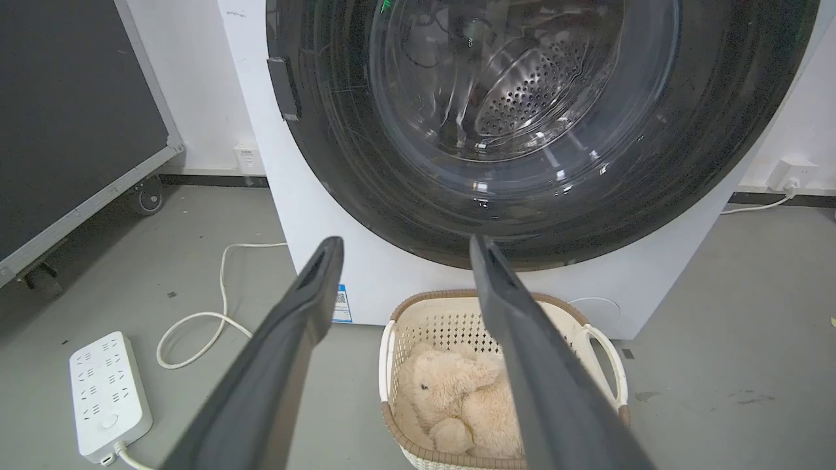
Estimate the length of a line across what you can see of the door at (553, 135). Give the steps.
Actual size ~ 46.7 cm
Opposite edges: (292, 135), (759, 135)
Size in pixels = 759 - 292 = 467 px
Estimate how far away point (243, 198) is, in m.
1.041
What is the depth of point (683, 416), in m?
0.493
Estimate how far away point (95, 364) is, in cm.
54.9
